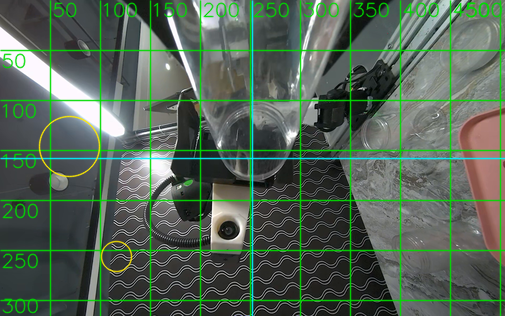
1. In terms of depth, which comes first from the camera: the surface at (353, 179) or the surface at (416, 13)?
The surface at (416, 13) is closest.
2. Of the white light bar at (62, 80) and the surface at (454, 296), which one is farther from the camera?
The white light bar at (62, 80) is more distant.
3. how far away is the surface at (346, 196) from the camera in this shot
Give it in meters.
Roughly 0.703 metres.
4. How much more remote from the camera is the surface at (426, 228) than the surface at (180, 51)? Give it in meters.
The surface at (426, 228) sits 0.322 metres further back.
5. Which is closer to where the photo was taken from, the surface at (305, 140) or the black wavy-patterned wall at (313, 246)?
Closer: the black wavy-patterned wall at (313, 246)
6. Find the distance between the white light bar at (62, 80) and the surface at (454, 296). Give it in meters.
It comes to 1.043 metres.
